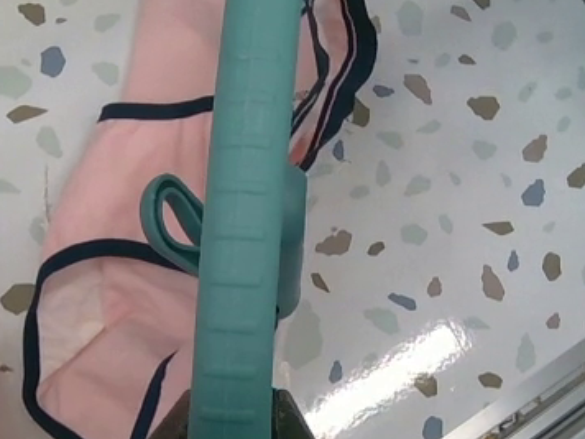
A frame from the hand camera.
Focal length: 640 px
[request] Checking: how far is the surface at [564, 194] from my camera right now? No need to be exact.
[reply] Approx. 37 centimetres.
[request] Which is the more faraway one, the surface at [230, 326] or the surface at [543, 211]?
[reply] The surface at [543, 211].
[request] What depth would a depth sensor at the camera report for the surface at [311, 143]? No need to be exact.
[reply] Approx. 33 centimetres.
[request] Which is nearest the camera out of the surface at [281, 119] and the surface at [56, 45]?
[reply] The surface at [281, 119].
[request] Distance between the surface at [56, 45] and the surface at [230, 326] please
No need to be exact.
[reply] Approx. 28 centimetres.
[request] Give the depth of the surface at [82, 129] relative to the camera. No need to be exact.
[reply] Approx. 32 centimetres.
